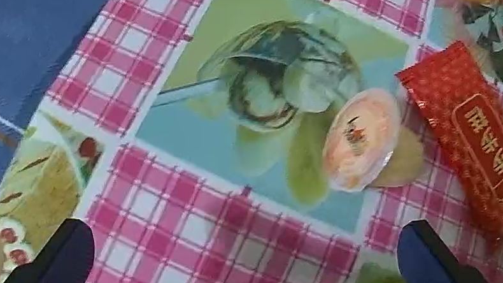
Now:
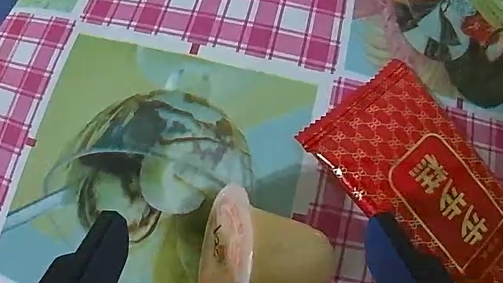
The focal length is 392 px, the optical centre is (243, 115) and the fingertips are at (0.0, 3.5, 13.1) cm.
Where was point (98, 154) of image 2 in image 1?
[250, 58]
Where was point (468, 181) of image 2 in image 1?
[500, 132]
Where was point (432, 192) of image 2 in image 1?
[477, 132]
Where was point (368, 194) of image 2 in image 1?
[439, 122]
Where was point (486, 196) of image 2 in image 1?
out of view
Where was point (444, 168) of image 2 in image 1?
[486, 118]
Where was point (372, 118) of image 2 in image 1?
[444, 74]
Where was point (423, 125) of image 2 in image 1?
[474, 87]
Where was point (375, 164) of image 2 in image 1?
[445, 103]
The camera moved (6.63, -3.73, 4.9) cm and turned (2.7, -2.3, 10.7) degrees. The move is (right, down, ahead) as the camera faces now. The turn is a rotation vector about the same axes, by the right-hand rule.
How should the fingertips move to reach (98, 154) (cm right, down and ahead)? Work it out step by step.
In image 1: (250, 58)
Lens distortion: small
Without the rotation = (250, 58) rotated by (-2.7, 2.3, -10.7) degrees = (257, 75)
Disparity in x = 257 - 98 = 159 px
Pixels from centre = 257 - 243 = 14 px
Depth = (focal length * move right - pixels from centre * move ahead) / disparity = (392 * 6.63 - 14 * 4.9) / 159 = (2598.96 - 68.6) / 159 = 2530.36 / 159 = 15.9 cm
Right of the camera ≈ -6.2 cm
Down from the camera ≈ 1.7 cm
Offset = (right, down, depth) - fingertips = (-6.2, 1.7, 15.9) - (0.0, 3.5, 13.1) = (-6.2, -1.8, 2.8) cm
Between the fingers? no
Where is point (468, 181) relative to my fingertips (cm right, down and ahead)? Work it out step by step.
In image 1: (500, 132)
Lens distortion: too large to triangulate
Depth by eye ≈ 13.9 cm
Right of the camera ≈ 9.2 cm
Down from the camera ≈ 2.7 cm
Offset = (right, down, depth) - fingertips = (9.2, 2.7, 13.9) - (0.0, 3.5, 13.1) = (9.2, -0.8, 0.8) cm
Between the fingers? no
